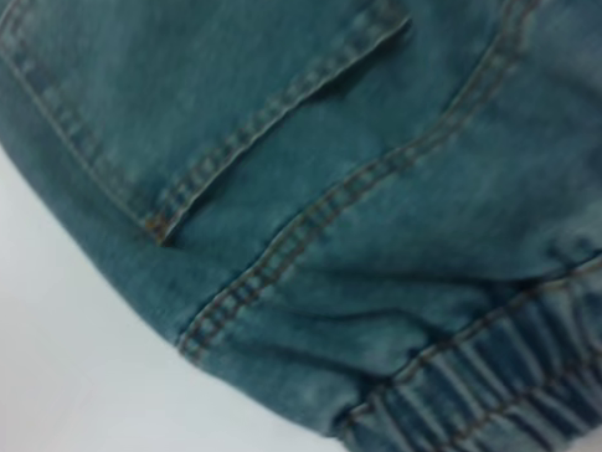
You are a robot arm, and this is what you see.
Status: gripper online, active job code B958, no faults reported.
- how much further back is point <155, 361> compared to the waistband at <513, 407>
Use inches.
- Roughly 1.5 inches
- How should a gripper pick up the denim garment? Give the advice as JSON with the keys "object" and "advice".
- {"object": "denim garment", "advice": "Pinch a thick fold of the fabric firmly and lift slowly, as the cloth will sag and change shape."}
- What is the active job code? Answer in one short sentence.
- The active job code is B958.
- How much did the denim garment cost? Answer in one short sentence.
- I can't tell the garment's price from the photo.
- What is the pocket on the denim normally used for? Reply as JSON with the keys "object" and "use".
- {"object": "pocket", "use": "holding small personal items"}
